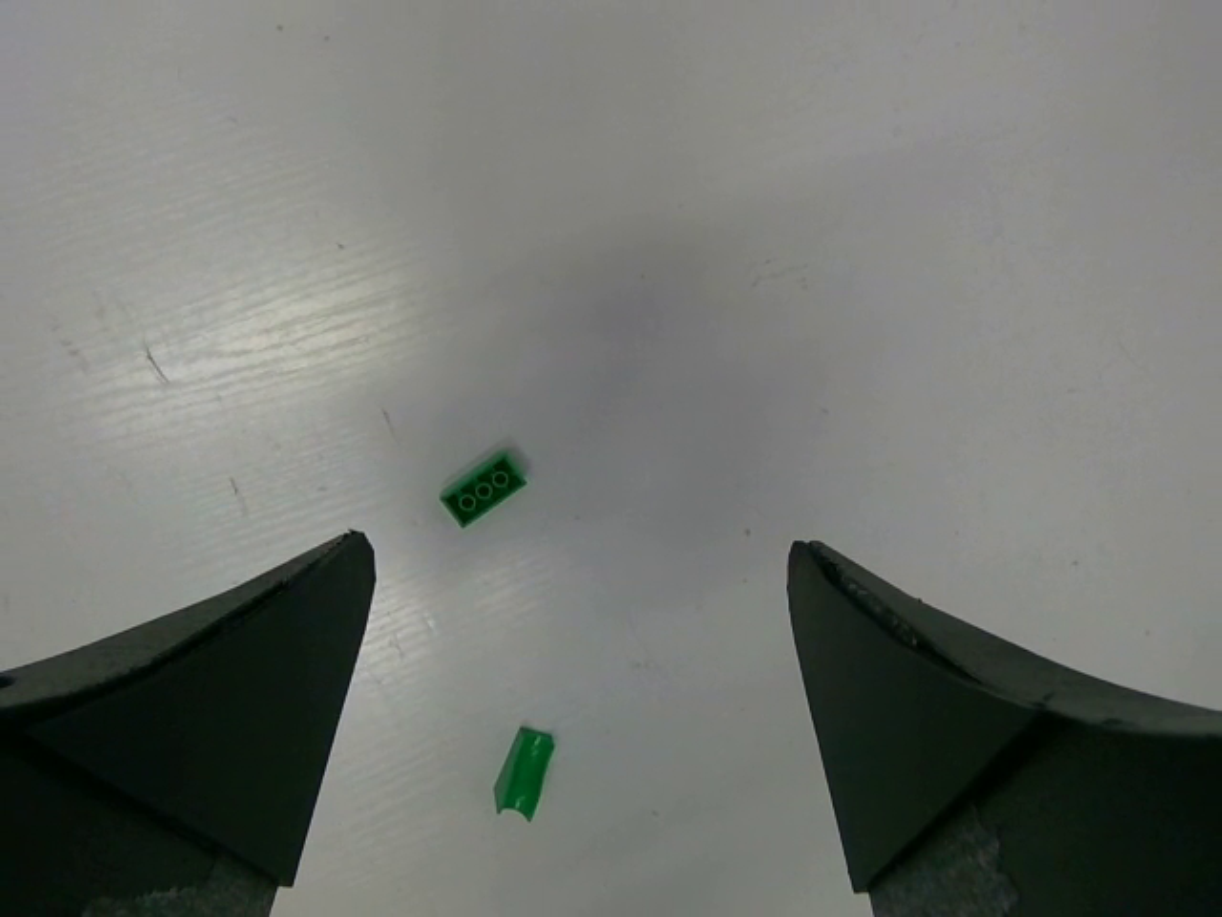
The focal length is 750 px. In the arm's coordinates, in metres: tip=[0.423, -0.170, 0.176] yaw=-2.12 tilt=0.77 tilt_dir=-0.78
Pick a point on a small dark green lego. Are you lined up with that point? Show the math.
Small dark green lego: at (499, 478)
Where the gripper would land if lowered straight down: (513, 451)
Gap right in the image ≈ -0.006 m
Gap up in the image ≈ -0.011 m
Image right, in the arm's axes = (cos(yaw), sin(yaw)) = (cos(-2.12), sin(-2.12)) = (-0.522, -0.853)
Image up, in the arm's axes = (-sin(yaw), cos(yaw)) = (0.853, -0.522)
Move = gap right × image right + gap up × image up = -0.006 × (-0.522, -0.853) + (-0.011) × (0.853, -0.522) = (-0.006, 0.011) m
New position = tip + move = (0.423, -0.170) + (-0.006, 0.011) = (0.417, -0.159) m
Length of the move = √((-0.006)² + 0.011²) = 0.013 m
Lined up (within 0.02 m)? 0.013 < 0.02, so yes
